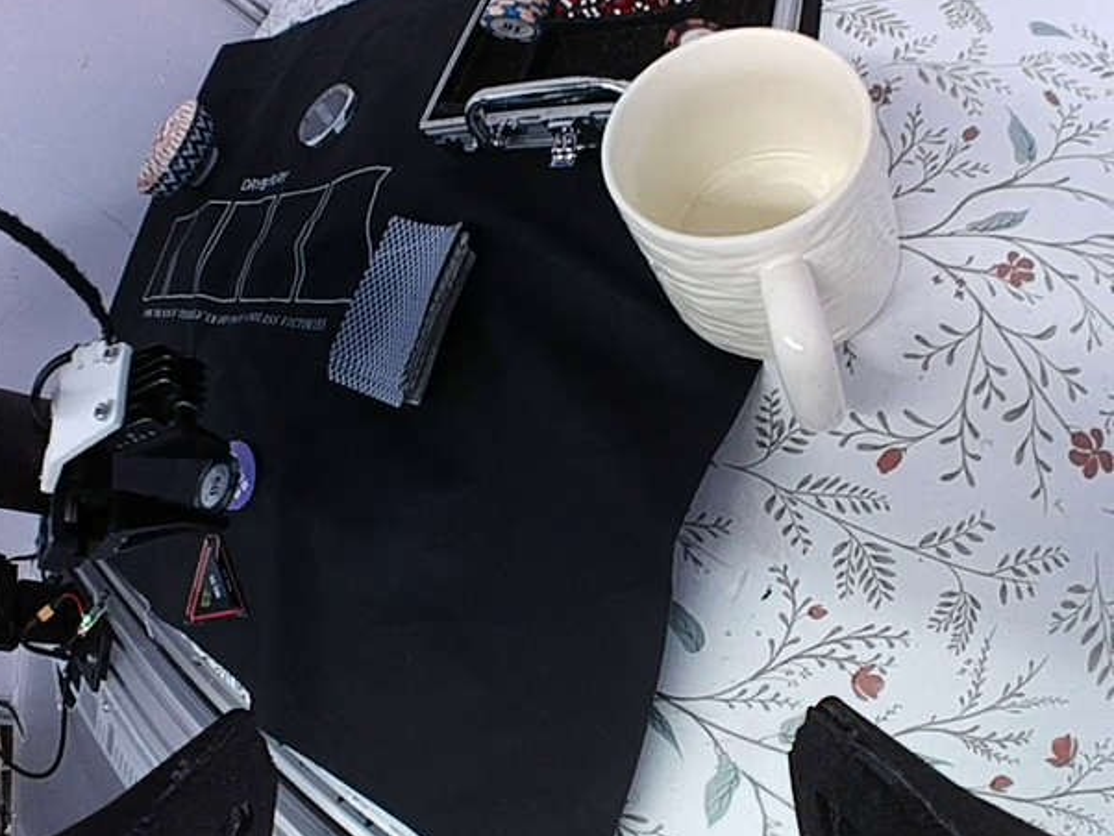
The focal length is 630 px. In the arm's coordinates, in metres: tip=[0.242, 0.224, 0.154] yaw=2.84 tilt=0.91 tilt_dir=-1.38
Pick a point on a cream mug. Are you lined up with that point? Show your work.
Cream mug: pixel (741, 152)
Spot straight below the gripper: (738, 674)
Offset right in the picture ≈ 0.036 m
Offset up in the picture ≈ 0.198 m
Picture right, in the arm's axes = (cos(yaw), sin(yaw)) = (cos(2.84), sin(2.84)) = (-0.955, 0.297)
Picture up, in the arm's axes = (-sin(yaw), cos(yaw)) = (-0.297, -0.955)
Move = offset right × picture right + offset up × picture up = 0.036 × (-0.955, 0.297) + 0.198 × (-0.297, -0.955) = (-0.093, -0.178) m
Target = tip + move = (0.242, 0.224) + (-0.093, -0.178) = (0.149, 0.046) m
Length of the move = √((-0.093)² + (-0.178)²) = 0.201 m
Lined up (within 0.02 m)? 0.201 ≥ 0.02, so no
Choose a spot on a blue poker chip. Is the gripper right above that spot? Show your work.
Blue poker chip: pixel (248, 483)
Spot straight below the gripper: (738, 674)
Offset right in the picture ≈ -0.293 m
Offset up in the picture ≈ 0.112 m
Picture right, in the arm's axes = (cos(yaw), sin(yaw)) = (cos(2.84), sin(2.84)) = (-0.955, 0.297)
Picture up, in the arm's axes = (-sin(yaw), cos(yaw)) = (-0.297, -0.955)
Move = offset right × picture right + offset up × picture up = -0.293 × (-0.955, 0.297) + 0.112 × (-0.297, -0.955) = (0.247, -0.194) m
Target = tip + move = (0.242, 0.224) + (0.247, -0.194) = (0.489, 0.030) m
Length of the move = √(0.247² + (-0.194)²) = 0.314 m
Lined up (within 0.02 m)? 0.314 ≥ 0.02, so no
